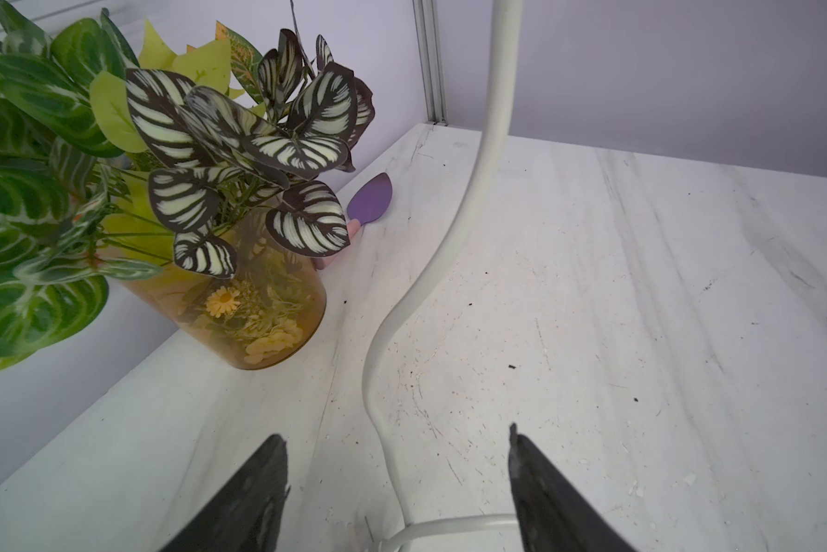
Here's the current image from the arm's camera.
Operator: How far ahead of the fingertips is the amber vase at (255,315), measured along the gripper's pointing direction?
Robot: The fingertips would draw level with the amber vase at (255,315) after a forward move of 19.3 cm.
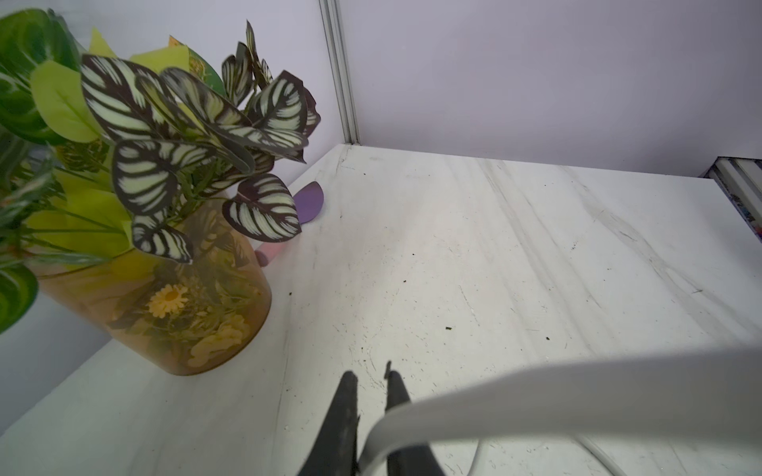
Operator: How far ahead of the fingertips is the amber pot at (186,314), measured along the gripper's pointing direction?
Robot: The fingertips would draw level with the amber pot at (186,314) after a forward move of 12.7 cm.
